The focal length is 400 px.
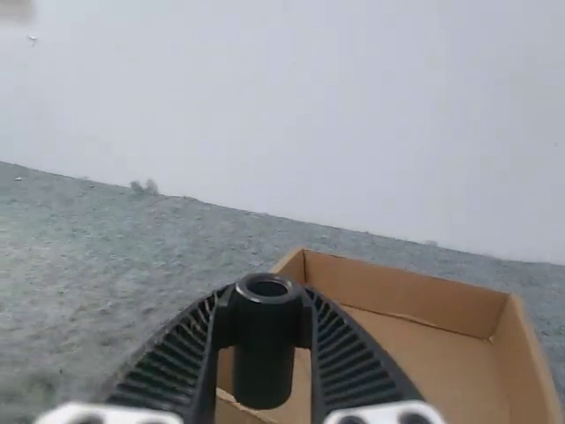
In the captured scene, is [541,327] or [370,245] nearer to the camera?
[541,327]

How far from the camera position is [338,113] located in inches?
15.62

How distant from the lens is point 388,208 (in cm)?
41.0

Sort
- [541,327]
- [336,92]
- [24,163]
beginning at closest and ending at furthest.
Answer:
[541,327], [336,92], [24,163]

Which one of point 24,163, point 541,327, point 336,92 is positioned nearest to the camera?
point 541,327

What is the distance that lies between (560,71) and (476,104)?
67mm

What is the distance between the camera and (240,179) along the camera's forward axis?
0.456 m

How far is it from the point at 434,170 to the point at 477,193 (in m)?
0.044

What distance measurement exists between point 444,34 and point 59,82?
435 mm

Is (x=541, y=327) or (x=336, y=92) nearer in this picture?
(x=541, y=327)

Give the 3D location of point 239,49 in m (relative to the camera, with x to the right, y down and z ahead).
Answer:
(-0.040, -0.161, 0.409)

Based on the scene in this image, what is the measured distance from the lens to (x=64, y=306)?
0.938 ft

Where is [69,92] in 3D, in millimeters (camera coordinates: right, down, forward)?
(-256, -141, 492)

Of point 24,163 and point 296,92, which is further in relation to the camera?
point 24,163

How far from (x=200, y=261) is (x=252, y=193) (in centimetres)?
13.0

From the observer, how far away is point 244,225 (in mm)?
422

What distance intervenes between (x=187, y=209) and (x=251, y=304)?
364 mm

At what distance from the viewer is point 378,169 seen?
40.2 cm

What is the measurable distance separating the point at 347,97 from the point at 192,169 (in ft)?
0.653

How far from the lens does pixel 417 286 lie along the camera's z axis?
0.875ft

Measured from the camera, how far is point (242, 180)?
45.6 centimetres

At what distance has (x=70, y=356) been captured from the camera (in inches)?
9.53

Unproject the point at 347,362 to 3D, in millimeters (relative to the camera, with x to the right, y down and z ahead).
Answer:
(15, 34, 87)
